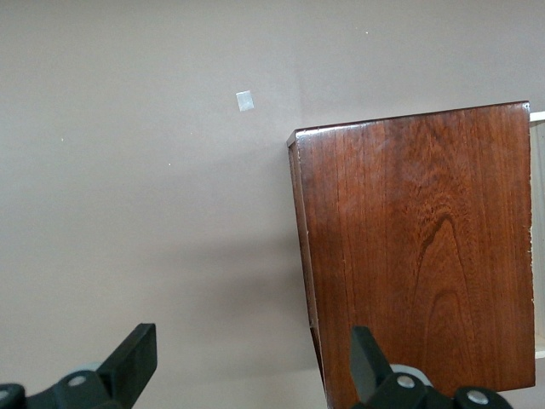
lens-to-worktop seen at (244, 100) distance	55.1 cm.
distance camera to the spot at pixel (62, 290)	58.9 cm.
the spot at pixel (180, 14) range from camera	53.1 cm.
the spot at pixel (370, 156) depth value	35.7 cm.
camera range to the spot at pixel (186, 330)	60.2 cm.
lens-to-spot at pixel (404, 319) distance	38.3 cm.
